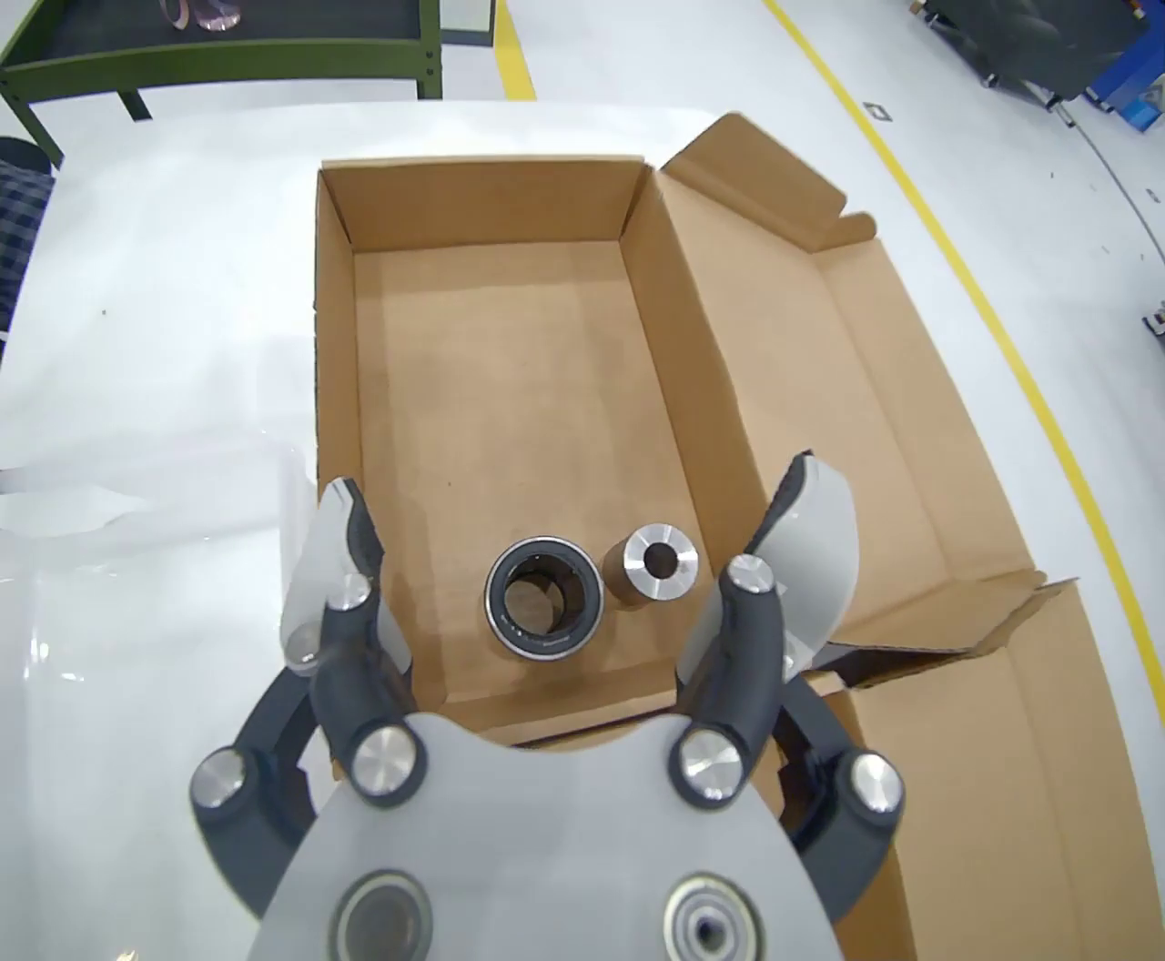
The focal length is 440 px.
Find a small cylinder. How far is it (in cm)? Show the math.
Position in the image: (657, 561)
Edges: (633, 531), (667, 599)
Size in pixels = √((667 - 633)² + (599 - 531)²) = 76 px
Real size ≈ 3.7 cm
Distance from the camera = focal length × real size / size in pixels = 440 × 3.7 / 76 = 21.4 cm
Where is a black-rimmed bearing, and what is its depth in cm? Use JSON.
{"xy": [552, 569], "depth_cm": 21.1}
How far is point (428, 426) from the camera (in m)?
0.28
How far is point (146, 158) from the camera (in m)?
0.32
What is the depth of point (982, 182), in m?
1.75
